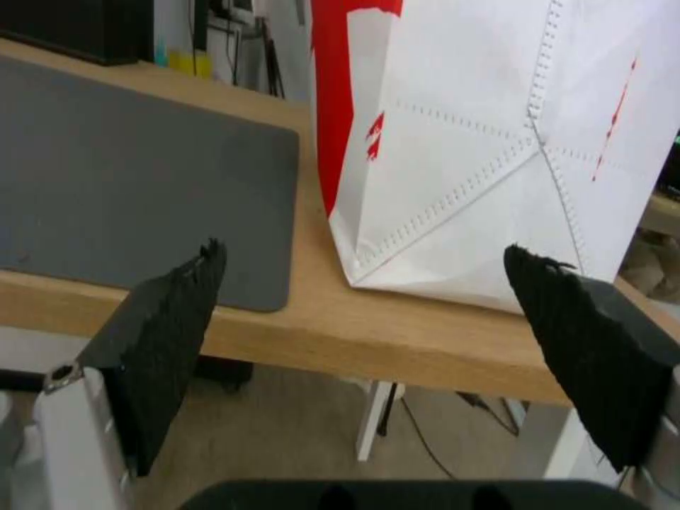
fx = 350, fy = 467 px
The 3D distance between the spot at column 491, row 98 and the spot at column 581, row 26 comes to 5.7 centimeters.
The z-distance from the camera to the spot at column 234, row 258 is 23.3 centimeters.
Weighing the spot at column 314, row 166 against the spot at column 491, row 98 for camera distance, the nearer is the spot at column 491, row 98.
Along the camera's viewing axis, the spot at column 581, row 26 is 19.5 centimeters out.
